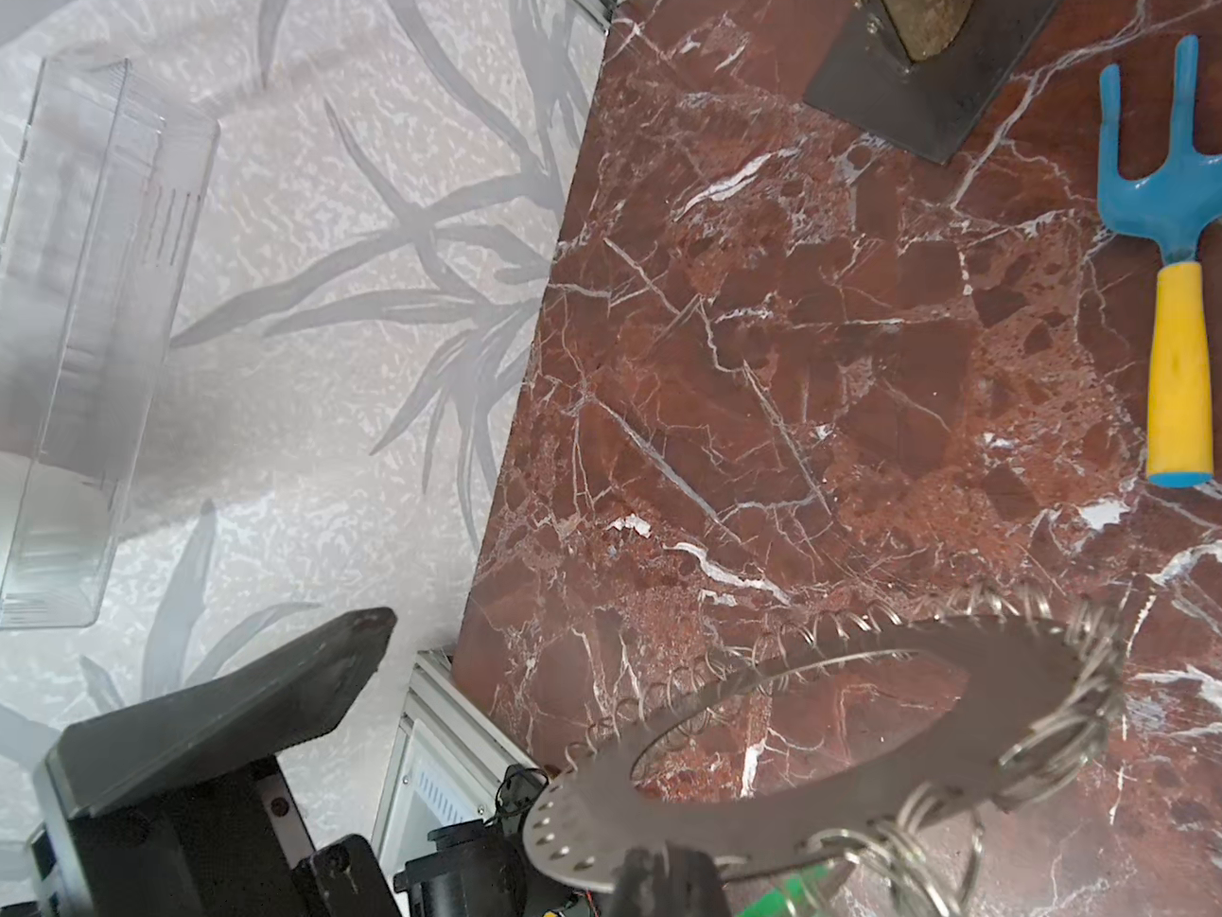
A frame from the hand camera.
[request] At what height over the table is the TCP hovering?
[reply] The tips are 32.9 centimetres up.
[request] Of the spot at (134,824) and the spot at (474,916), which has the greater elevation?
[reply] The spot at (134,824) is higher.
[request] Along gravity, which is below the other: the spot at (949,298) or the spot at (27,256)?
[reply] The spot at (949,298) is lower.
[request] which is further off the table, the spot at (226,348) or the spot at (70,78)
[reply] It's the spot at (70,78).
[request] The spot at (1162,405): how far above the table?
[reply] Its height is 2.1 centimetres.
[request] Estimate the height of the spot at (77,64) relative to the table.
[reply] Its height is 37.3 centimetres.
